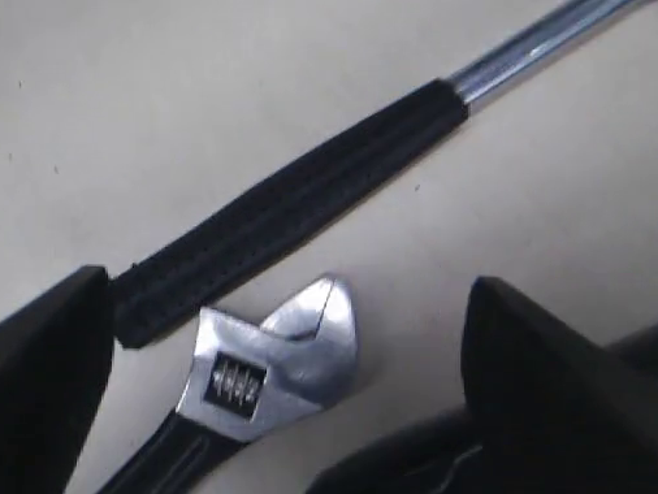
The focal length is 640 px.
Query: How far is the black handle at 181,453 beyond where the jaws currently end, along the gripper axis in mm?
Result: Estimated 55 mm.
Query: Is the black handle at 181,453 on the left or right of the gripper as seen in the photo?
Result: The black handle at 181,453? left.
